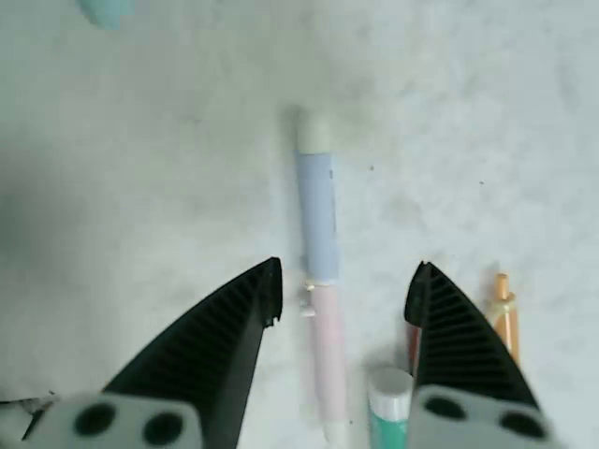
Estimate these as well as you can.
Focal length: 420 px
Operator: How far away does point (144, 127) sit from the point where this was shot?
Robot: Roughly 15.0cm
Operator: What depth does the camera see the teal-capped marker seen at (388, 407) at?
Robot: Roughly 18.0cm
Operator: The teal-capped marker seen at (388, 407) and point (237, 318): distance?
Robot: Roughly 10.5cm
Operator: The blue-and-pink pen seen at (318, 235): more than 8cm from the lens or not? True or false?
Robot: True
Operator: In this picture, how far from the camera is the orange pen seen at (505, 319)?
Robot: Roughly 19.6cm
Operator: camera to point (474, 370) distance pls
Robot: Roughly 8.9cm
Operator: Checking: how far is point (518, 256) from my camera right now?
Robot: Roughly 19.3cm
